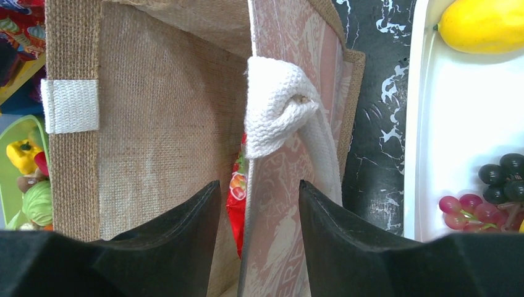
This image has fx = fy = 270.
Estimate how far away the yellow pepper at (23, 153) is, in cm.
61.7
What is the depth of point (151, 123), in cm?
19.4
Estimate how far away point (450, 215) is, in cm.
26.5
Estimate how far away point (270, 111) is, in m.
0.11
